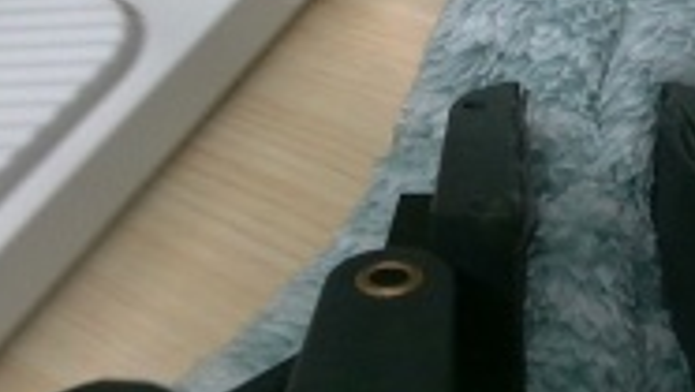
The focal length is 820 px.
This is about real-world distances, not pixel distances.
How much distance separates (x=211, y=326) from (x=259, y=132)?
0.112 ft

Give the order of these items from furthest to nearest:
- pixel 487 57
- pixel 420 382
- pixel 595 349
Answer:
pixel 487 57
pixel 595 349
pixel 420 382

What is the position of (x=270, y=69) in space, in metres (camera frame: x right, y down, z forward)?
(-0.014, -0.024, 0.153)

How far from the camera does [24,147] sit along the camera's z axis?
132 millimetres

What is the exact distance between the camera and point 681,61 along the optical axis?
0.085m

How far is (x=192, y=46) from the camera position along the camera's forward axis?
137 millimetres

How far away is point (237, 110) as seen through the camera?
15.1cm

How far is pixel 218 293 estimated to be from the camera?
0.446 ft

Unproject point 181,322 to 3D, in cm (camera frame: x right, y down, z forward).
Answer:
(-2.4, 1.9, 13.5)

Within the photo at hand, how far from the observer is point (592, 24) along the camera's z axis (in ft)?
0.291

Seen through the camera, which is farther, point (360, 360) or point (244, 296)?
point (244, 296)

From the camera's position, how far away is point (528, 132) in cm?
8.7

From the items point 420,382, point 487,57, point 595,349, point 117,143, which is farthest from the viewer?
point 117,143

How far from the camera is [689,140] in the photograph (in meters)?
0.074

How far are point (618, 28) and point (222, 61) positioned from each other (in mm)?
75

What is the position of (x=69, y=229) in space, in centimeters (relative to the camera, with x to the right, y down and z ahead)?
(-4.1, 0.4, 13.6)

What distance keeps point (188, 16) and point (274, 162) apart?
0.092 ft

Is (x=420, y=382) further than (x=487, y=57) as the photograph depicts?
No

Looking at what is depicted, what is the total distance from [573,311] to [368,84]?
7.9 cm

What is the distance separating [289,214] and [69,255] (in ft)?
0.110

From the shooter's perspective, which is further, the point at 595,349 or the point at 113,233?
the point at 113,233

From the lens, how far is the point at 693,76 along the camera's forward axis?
3.34 inches
